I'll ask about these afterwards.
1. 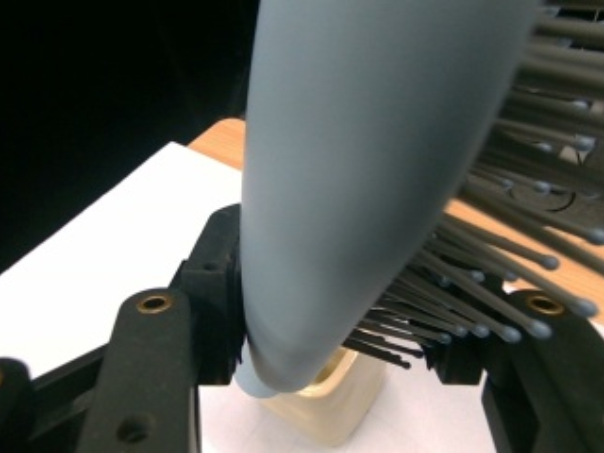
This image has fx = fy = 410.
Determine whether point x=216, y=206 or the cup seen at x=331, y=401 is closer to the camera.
cup seen at x=331, y=401

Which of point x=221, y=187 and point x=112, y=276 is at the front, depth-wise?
point x=112, y=276

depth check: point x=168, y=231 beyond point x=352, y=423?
Yep.

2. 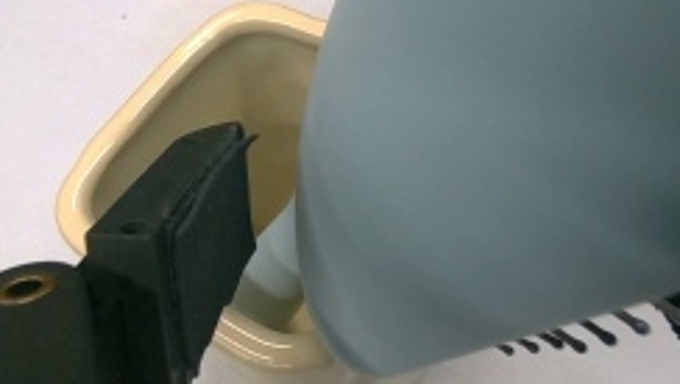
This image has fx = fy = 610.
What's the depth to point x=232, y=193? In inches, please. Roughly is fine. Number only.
4

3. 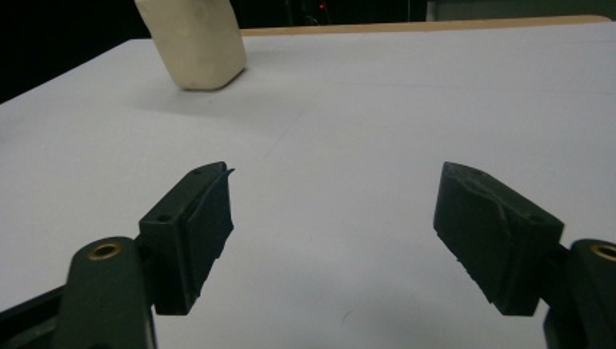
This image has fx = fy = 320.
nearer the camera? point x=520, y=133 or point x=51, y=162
point x=520, y=133

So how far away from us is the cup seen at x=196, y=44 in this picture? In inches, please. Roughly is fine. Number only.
13

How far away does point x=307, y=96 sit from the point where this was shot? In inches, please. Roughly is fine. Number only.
13

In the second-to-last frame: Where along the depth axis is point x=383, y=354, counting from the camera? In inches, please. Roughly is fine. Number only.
3

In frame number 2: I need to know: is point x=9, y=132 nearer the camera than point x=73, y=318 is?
Nope.

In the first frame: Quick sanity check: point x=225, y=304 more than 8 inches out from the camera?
Nope.

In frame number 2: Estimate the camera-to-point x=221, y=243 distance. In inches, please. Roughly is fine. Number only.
4

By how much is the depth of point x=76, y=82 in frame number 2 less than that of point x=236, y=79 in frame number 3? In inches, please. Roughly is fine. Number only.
4

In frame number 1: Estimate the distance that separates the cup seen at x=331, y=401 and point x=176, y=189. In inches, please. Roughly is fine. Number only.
14

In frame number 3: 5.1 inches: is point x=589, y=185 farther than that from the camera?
Yep.

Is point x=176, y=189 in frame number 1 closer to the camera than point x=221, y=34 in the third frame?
Nope.

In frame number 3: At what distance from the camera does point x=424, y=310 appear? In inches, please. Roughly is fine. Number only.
6

